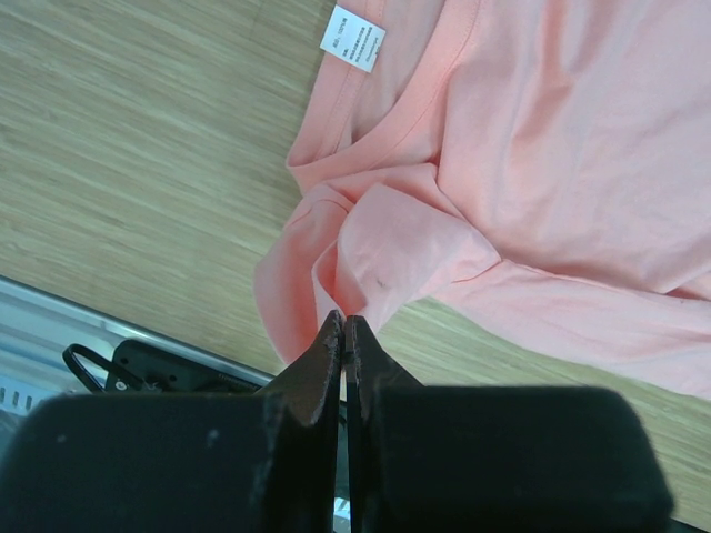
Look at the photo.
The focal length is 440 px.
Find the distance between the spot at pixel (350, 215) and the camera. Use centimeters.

24.9 cm.

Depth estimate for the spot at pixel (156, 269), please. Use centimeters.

32.8 cm.

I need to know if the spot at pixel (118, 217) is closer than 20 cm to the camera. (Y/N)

N.

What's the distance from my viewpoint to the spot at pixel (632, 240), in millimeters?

316 mm.

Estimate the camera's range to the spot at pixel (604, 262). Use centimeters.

32.2 cm.

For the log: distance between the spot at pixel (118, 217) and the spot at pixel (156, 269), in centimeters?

4.6 cm.

